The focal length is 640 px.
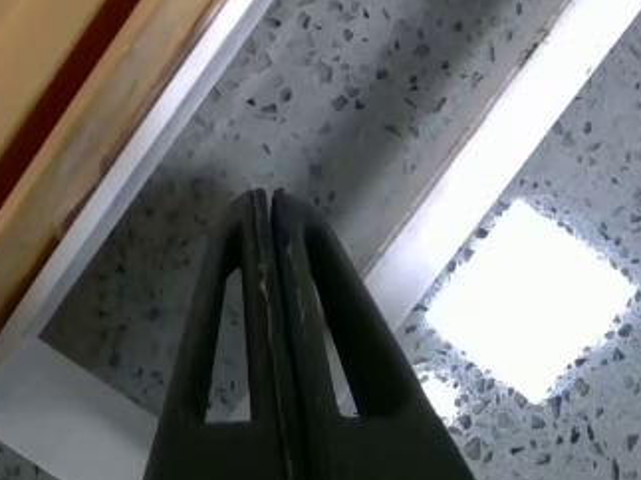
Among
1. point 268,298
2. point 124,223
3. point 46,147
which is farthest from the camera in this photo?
point 124,223

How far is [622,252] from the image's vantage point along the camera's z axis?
163 millimetres

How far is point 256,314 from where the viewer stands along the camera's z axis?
9.2 cm

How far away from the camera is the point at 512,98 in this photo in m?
0.114

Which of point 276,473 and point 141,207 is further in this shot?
point 141,207

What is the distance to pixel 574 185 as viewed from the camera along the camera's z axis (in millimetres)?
160

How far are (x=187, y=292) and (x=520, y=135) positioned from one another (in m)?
0.080

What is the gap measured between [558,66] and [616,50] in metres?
0.054

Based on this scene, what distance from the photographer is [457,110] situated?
0.155 m

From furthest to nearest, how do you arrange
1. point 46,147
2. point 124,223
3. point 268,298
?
point 124,223 > point 268,298 > point 46,147

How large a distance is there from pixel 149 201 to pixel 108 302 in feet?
0.087

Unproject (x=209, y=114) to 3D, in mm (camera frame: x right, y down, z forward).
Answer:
(-26, -29, 148)

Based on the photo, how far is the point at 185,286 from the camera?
151mm

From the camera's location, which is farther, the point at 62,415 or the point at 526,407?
the point at 526,407

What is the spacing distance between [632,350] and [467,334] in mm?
39

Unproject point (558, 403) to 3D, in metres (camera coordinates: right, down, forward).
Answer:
(0.056, 0.039, 0.165)

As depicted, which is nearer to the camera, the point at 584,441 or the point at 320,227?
the point at 320,227

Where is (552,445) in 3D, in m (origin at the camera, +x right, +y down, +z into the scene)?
(0.055, 0.050, 0.165)

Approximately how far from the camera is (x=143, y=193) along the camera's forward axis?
14.8 cm

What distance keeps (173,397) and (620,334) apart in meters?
0.122

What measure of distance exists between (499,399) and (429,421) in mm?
90

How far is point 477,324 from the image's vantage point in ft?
0.526

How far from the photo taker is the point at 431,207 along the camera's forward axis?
0.114 m
